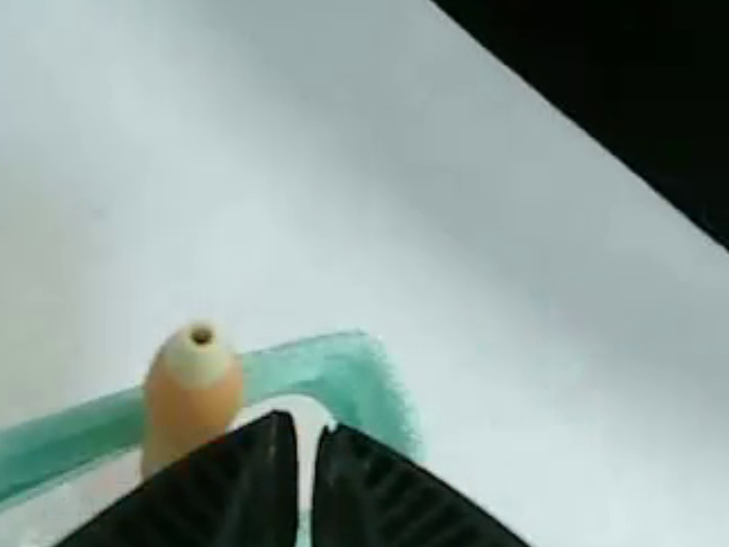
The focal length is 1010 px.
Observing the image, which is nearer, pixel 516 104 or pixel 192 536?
pixel 192 536

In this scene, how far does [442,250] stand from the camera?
1.368 feet

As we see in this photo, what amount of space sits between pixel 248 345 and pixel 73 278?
6.8cm

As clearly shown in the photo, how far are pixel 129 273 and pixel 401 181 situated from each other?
0.122m

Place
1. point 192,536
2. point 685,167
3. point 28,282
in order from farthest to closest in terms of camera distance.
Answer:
1. point 685,167
2. point 28,282
3. point 192,536

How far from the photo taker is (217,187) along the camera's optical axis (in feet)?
1.321

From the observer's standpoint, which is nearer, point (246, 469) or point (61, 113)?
point (246, 469)

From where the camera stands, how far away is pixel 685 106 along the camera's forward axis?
1.629ft

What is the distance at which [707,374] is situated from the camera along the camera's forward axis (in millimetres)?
424

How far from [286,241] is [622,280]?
0.479ft

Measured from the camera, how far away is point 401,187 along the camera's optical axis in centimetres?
42.6

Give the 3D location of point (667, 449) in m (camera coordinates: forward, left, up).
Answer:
(0.402, -0.120, -0.070)

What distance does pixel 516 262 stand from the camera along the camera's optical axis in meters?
0.424

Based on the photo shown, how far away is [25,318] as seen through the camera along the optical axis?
35.8cm

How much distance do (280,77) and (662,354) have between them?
199 mm

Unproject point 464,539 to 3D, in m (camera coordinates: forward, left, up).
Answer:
(0.110, -0.011, -0.029)

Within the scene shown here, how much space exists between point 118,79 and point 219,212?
0.236ft

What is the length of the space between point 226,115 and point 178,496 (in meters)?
0.319

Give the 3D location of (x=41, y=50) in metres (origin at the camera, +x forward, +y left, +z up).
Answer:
(0.411, 0.130, 0.090)

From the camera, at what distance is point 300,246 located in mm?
400

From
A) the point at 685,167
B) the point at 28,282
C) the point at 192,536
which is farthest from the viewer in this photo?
the point at 685,167

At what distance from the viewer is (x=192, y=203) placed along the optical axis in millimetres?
397
